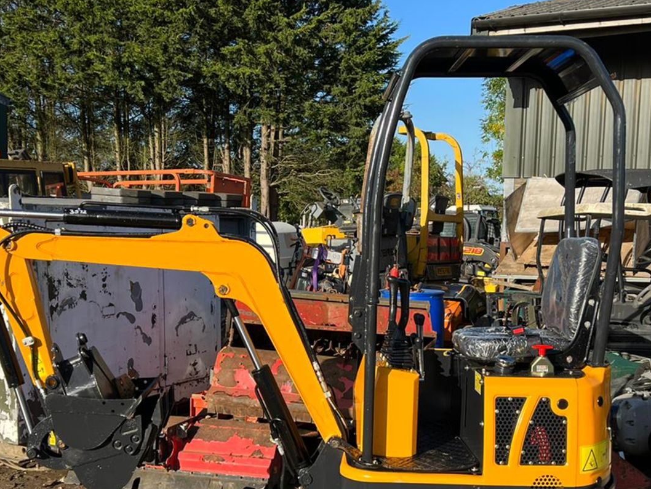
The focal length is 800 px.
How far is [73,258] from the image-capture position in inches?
157

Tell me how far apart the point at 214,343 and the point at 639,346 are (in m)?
3.95

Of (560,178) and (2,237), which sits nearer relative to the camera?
(2,237)

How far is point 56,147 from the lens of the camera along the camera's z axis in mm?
30753

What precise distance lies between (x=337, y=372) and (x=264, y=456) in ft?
2.50

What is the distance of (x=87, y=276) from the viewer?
236 inches

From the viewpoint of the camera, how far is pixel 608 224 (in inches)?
355

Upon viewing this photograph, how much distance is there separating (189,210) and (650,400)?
12.3 feet

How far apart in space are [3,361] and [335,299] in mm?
2752

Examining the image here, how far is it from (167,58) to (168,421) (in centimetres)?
2275

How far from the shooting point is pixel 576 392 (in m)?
3.33

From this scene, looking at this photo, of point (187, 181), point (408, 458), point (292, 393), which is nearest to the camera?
point (408, 458)

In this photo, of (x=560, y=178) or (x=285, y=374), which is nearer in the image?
(x=285, y=374)

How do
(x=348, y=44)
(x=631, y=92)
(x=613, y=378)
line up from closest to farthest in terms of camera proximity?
(x=613, y=378), (x=631, y=92), (x=348, y=44)

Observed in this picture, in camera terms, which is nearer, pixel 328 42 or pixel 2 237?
pixel 2 237

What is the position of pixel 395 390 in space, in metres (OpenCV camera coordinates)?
(0.31, 0.65, 3.47)

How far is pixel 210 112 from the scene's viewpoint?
91.2 feet

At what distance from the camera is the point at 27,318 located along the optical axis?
13.6ft

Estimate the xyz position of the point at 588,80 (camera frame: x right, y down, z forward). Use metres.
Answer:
(1.18, -0.73, 3.65)

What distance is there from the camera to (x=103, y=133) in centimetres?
3110

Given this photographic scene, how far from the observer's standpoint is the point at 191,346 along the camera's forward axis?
7147mm

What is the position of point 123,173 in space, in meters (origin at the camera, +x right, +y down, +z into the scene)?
(-3.44, -1.20, 13.69)

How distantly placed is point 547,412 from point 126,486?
7.32 feet
